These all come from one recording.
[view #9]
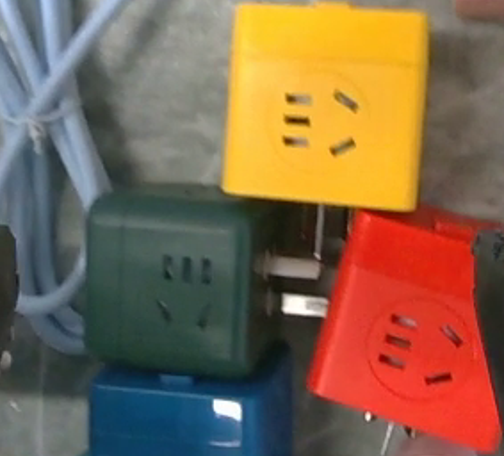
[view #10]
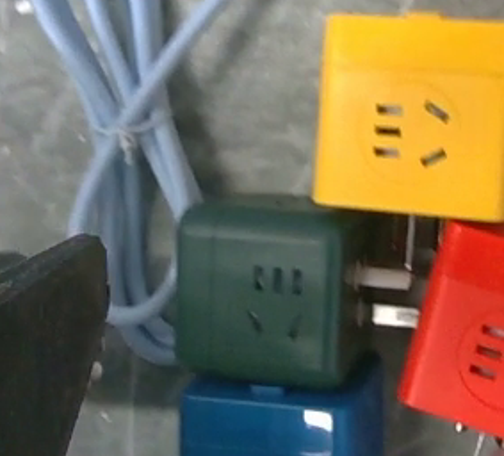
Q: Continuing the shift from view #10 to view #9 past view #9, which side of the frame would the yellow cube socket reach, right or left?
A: Left
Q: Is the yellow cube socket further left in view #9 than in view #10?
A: Yes
